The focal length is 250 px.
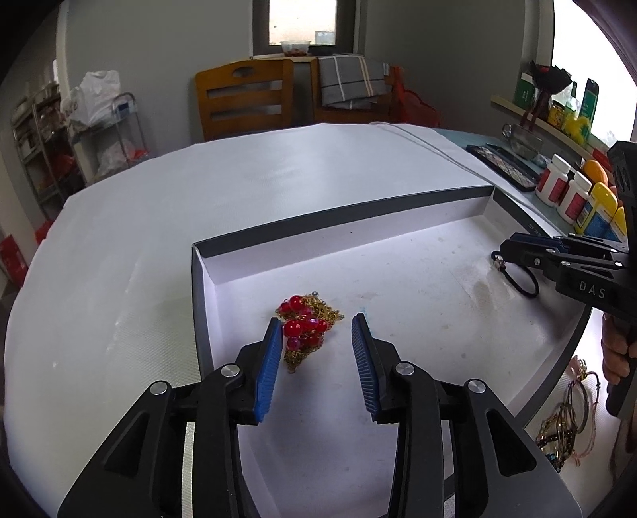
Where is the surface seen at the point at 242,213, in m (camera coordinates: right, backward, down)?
(-0.072, -0.222, -0.047)

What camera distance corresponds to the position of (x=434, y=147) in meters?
0.363

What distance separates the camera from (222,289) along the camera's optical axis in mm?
160

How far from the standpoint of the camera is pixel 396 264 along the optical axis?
0.588 ft

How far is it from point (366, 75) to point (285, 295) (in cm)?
105.9

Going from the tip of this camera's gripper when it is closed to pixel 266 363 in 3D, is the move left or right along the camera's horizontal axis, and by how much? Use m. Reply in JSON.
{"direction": "left", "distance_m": 0.019}

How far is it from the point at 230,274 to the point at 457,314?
161 millimetres

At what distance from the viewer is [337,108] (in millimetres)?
889

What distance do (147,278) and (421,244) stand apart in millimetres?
232

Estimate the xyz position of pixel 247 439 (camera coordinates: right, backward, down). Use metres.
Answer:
(-0.037, -0.098, 0.090)

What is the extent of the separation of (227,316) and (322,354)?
0.064m

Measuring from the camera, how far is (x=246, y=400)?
0.067 m

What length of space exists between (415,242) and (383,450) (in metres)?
0.160

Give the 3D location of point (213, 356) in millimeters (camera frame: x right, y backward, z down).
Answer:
(-52, -107, 46)

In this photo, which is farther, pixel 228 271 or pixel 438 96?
pixel 438 96

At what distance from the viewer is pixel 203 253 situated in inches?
5.52

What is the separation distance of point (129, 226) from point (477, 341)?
1.120 ft

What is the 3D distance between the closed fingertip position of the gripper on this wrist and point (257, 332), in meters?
0.039

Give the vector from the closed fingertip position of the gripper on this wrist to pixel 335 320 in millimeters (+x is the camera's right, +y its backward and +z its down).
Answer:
(11, -17, 0)

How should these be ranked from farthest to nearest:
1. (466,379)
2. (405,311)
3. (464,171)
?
(464,171)
(405,311)
(466,379)

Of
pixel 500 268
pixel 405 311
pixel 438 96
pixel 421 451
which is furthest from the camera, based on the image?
pixel 438 96

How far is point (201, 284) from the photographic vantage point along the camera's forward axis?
0.128 m

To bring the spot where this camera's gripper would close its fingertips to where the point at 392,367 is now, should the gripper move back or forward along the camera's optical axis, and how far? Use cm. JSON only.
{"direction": "back", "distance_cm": 5.4}

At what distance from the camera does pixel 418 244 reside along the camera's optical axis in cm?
19.6

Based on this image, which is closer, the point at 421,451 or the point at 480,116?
the point at 421,451

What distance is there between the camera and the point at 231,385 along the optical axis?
0.069 metres

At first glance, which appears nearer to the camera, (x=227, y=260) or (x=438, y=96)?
(x=227, y=260)
